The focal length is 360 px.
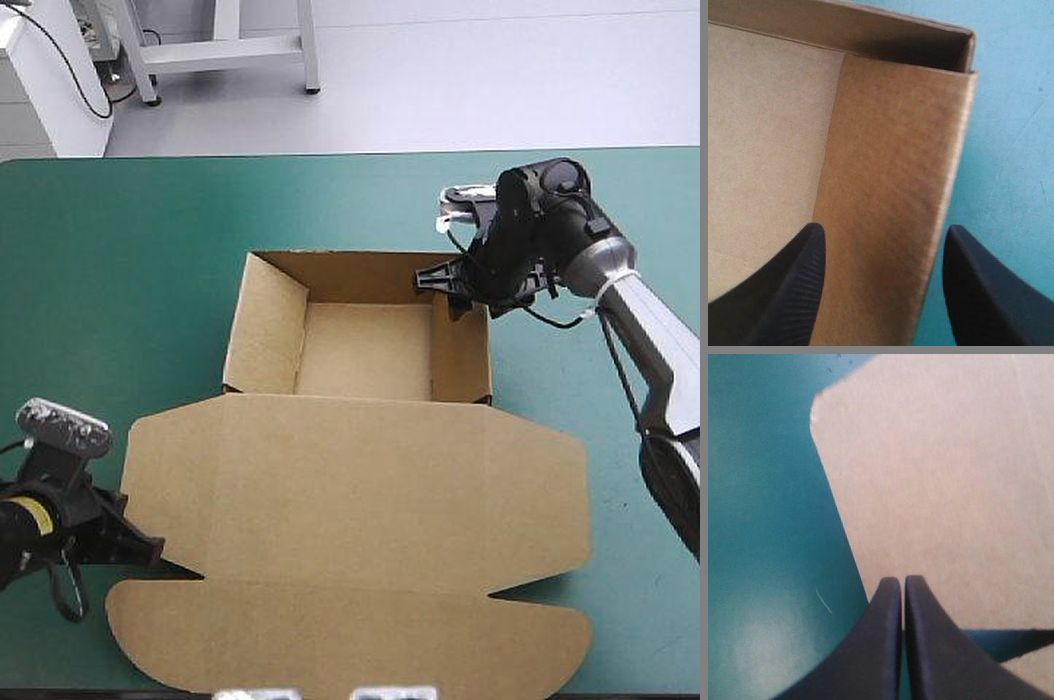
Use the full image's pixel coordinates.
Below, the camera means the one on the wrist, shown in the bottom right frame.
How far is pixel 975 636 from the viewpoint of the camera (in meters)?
0.220

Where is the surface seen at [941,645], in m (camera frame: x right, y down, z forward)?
(0.013, 0.025, 0.077)

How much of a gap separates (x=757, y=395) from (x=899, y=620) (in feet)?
0.732

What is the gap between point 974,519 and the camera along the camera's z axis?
0.232 meters

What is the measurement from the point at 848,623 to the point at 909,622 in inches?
5.53

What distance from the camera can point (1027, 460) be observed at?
234 millimetres

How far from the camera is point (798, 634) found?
232mm

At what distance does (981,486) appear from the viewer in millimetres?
235

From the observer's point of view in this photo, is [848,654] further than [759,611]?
No

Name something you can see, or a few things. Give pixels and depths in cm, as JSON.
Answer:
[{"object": "notch", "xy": [1025, 638], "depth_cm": 21.6}]

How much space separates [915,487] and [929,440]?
0.034m

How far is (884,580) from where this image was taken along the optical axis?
4.47 inches

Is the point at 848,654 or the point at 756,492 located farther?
the point at 756,492

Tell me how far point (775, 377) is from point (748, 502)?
0.310ft

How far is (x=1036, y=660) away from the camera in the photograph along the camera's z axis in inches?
8.38

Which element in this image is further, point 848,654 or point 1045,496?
point 1045,496

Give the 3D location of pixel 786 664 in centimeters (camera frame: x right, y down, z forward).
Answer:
(-5.8, 8.5, 23.0)

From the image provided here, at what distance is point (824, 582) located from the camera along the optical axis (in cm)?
23.5
